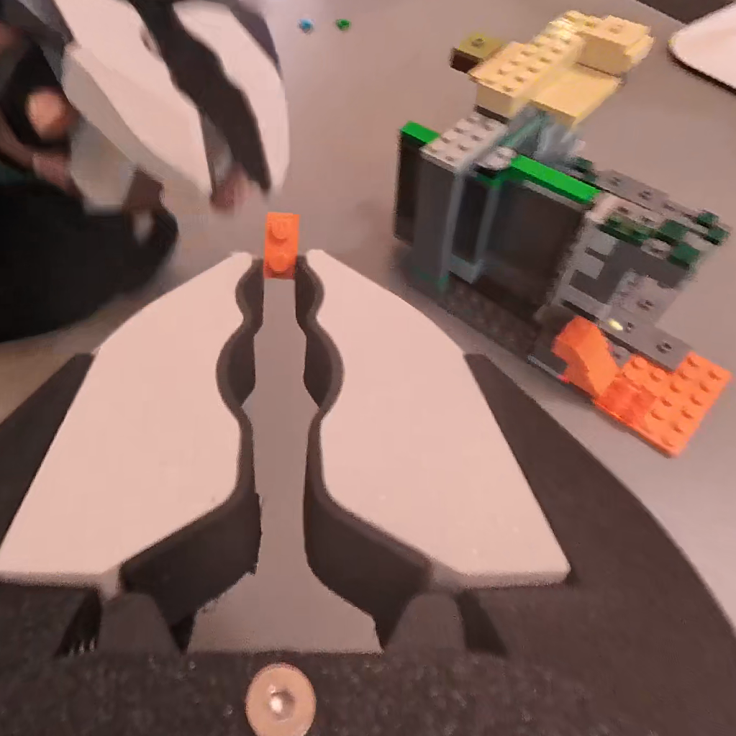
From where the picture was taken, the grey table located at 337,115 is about 362mm away.
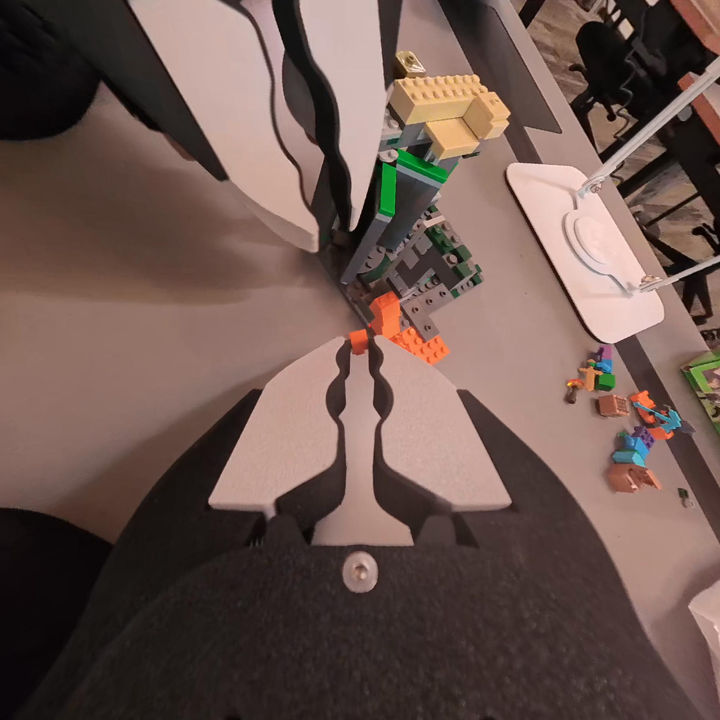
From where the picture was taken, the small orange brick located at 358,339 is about 141mm away.
